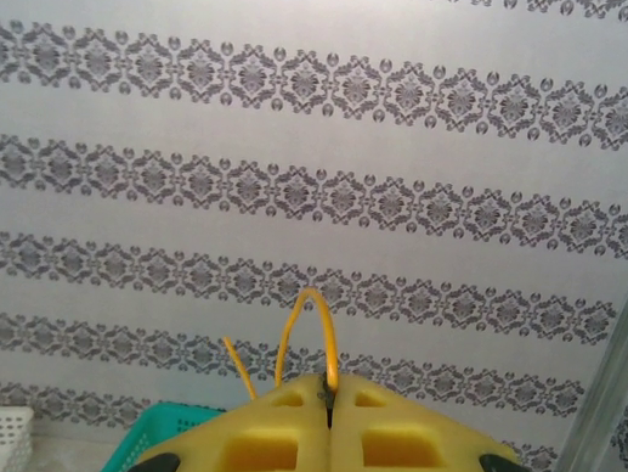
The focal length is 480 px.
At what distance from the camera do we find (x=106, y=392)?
0.758 m

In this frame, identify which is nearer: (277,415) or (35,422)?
(277,415)

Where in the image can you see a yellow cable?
(329, 340)

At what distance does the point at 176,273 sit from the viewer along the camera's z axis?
0.658 metres

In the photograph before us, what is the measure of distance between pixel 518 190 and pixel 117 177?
495mm

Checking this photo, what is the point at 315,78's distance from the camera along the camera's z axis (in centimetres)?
53.4

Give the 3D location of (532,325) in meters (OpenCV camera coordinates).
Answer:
(0.298, 0.122, 0.644)

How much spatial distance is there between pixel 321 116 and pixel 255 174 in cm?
10.9

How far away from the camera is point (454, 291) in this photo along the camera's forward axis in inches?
24.95

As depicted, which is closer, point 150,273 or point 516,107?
point 516,107

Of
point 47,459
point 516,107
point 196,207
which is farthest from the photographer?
point 47,459

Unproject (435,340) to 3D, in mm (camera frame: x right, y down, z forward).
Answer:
(170, 145, 670)

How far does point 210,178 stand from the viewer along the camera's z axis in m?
0.595

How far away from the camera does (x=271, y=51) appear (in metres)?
0.525

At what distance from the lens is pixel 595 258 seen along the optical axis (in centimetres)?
59.3

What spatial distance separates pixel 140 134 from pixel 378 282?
354mm

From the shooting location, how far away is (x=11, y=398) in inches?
30.61

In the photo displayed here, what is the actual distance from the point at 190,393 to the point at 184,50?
50.0cm
